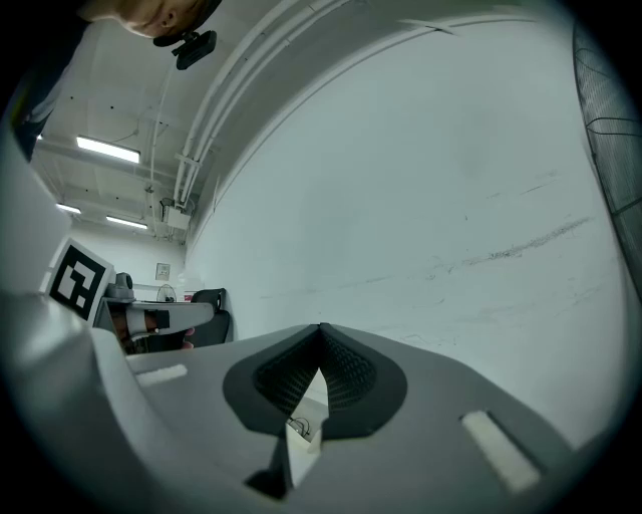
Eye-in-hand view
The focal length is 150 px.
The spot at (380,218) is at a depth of 34.1 cm.
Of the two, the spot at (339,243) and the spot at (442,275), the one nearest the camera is the spot at (442,275).
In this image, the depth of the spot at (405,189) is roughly 31.0 cm.
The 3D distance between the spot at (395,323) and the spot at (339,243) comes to 23.7 cm.
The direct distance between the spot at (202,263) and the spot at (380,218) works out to 208.9 cm.
